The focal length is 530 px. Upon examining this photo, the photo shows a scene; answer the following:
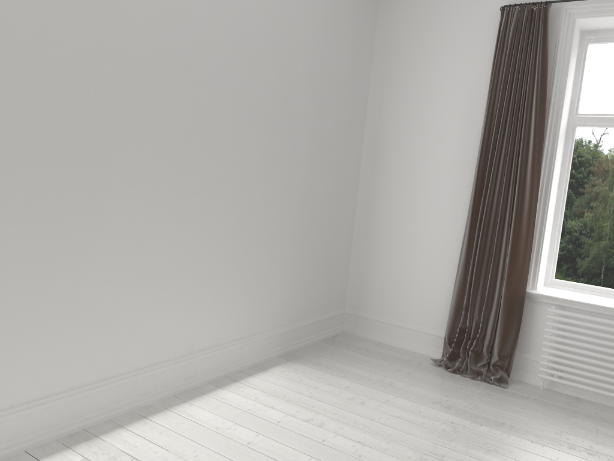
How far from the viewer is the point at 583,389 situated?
3697 millimetres

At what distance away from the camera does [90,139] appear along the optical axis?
2.44 m

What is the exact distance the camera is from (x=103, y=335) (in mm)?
2639

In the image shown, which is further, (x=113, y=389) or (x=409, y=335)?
(x=409, y=335)

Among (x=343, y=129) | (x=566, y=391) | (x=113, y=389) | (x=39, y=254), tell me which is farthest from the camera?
(x=343, y=129)

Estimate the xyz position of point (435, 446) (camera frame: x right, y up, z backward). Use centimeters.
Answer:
(67, -113, -278)

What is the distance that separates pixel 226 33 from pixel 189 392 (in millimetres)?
2098

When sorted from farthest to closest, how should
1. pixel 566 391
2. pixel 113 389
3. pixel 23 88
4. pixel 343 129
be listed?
1. pixel 343 129
2. pixel 566 391
3. pixel 113 389
4. pixel 23 88

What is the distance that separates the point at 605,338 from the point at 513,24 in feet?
7.51

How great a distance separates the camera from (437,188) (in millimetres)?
4252

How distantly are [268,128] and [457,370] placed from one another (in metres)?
2.23

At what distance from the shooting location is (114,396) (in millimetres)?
2739

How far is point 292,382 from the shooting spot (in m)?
3.46

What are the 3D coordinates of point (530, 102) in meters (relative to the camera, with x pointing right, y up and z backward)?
(1.58, 0.91, -3.76)

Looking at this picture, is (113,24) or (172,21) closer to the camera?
(113,24)

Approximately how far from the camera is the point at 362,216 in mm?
4625

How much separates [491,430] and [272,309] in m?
1.62

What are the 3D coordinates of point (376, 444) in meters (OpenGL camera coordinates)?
(0.36, -1.10, -2.74)

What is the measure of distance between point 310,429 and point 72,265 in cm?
147

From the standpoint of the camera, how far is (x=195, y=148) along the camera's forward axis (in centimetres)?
298

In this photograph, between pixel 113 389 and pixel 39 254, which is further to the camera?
pixel 113 389

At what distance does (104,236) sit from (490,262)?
2714 millimetres

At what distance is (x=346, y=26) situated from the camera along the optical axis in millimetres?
4126
